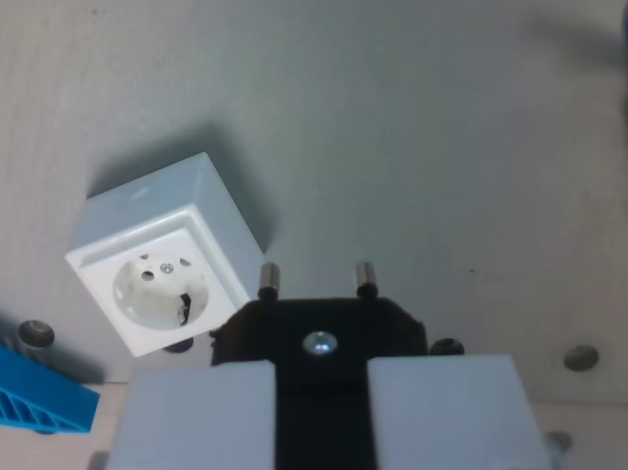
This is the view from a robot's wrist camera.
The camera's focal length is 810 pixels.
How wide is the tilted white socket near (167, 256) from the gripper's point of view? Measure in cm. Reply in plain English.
The tilted white socket near (167, 256) is approximately 7.3 cm in width.
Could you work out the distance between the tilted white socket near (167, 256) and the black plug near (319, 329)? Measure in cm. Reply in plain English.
A straight line from the tilted white socket near (167, 256) to the black plug near (319, 329) would be 24.4 cm long.
